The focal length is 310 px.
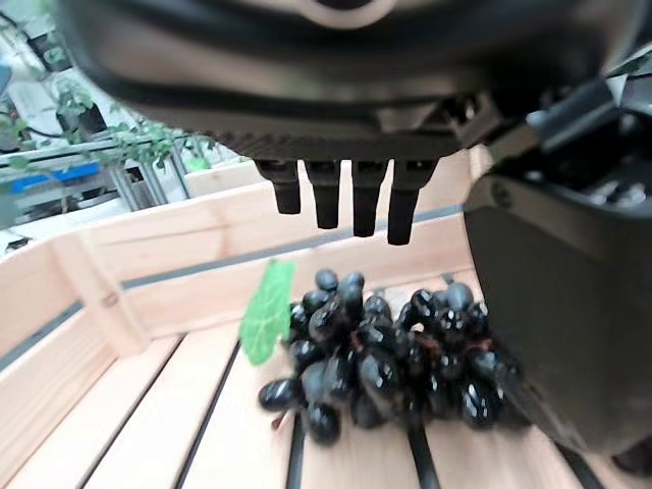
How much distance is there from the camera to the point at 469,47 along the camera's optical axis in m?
0.04

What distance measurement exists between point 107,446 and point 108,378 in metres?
0.10

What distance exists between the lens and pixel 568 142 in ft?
0.18

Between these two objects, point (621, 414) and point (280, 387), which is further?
point (280, 387)

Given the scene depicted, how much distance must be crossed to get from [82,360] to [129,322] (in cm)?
4.8

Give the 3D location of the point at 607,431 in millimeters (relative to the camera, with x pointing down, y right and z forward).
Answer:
(39, 59, 68)

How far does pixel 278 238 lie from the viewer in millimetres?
294

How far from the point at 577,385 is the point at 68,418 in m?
0.35

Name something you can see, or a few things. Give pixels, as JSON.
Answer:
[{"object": "grapes", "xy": [387, 351]}, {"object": "green leaf", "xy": [267, 311]}]

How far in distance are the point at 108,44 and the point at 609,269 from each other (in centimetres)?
8.4

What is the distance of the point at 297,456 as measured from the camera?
186 millimetres

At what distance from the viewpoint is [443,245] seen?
308mm

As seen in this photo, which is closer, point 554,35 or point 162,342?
point 554,35

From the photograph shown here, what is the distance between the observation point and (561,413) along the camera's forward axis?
7.7 cm

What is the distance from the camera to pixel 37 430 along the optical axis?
0.765ft

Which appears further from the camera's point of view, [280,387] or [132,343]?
[132,343]

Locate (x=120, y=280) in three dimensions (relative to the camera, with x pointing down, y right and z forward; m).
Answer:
(0.023, -0.212, 0.296)

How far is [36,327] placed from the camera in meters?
0.25
